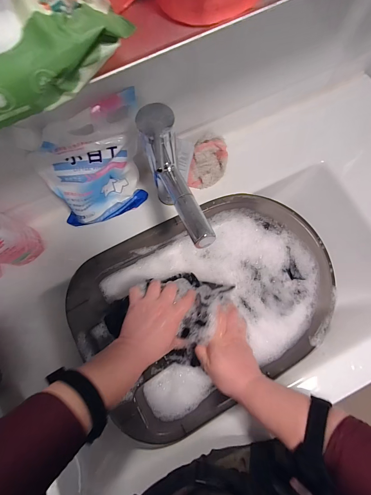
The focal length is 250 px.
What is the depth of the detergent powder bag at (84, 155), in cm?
39.4
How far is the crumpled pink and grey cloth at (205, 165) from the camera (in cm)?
47.3
